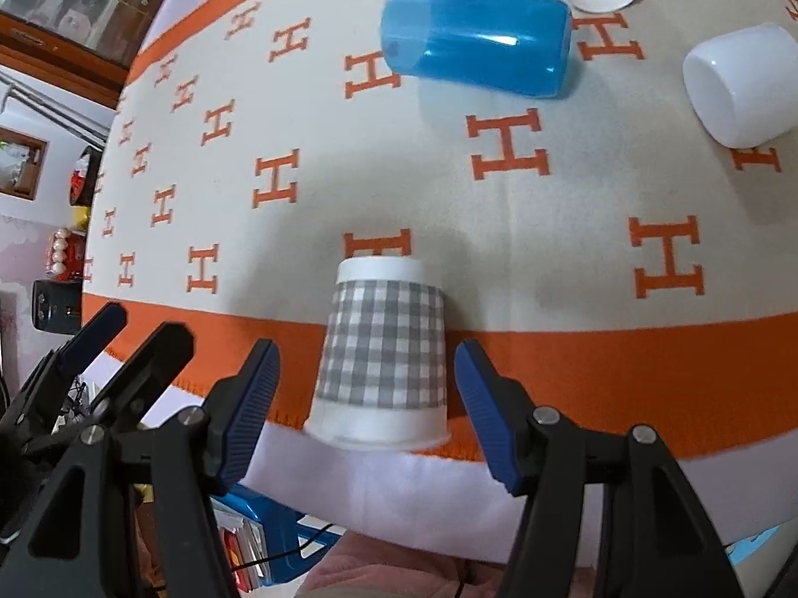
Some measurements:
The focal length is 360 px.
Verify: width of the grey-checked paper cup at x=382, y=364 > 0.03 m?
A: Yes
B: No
A
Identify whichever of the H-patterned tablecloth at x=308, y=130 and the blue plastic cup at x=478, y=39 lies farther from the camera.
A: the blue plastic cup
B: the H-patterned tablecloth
B
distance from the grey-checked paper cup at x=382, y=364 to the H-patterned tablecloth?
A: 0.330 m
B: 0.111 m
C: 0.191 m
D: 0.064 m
C
